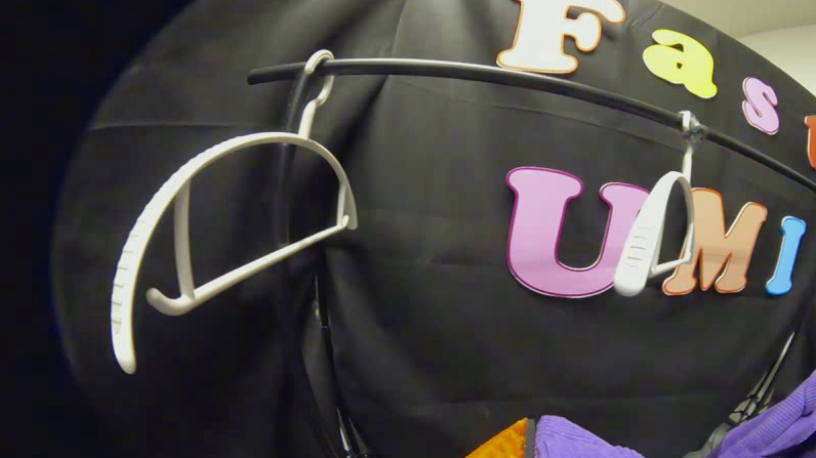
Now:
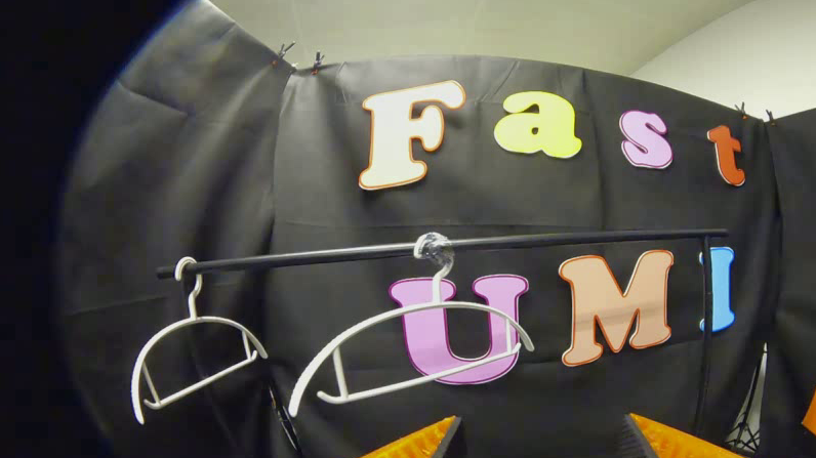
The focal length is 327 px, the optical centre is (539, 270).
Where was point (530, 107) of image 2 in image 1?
[675, 44]
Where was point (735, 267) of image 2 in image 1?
[803, 242]
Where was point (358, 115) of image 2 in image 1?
[503, 2]
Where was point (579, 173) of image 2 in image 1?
[710, 114]
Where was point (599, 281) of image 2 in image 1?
[712, 216]
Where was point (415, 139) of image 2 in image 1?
[568, 37]
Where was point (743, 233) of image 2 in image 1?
[814, 213]
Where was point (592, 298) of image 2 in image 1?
[702, 231]
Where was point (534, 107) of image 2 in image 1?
[679, 45]
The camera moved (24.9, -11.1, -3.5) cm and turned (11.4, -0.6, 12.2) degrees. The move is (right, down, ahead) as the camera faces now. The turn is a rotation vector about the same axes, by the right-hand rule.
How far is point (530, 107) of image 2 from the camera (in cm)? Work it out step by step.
Match in image 1: (675, 44)
Lens distortion: too large to triangulate
Estimated depth ≈ 76.9 cm
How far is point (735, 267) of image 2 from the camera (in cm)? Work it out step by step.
Match in image 1: (803, 242)
Lens distortion: too large to triangulate
Estimated depth ≈ 86.8 cm
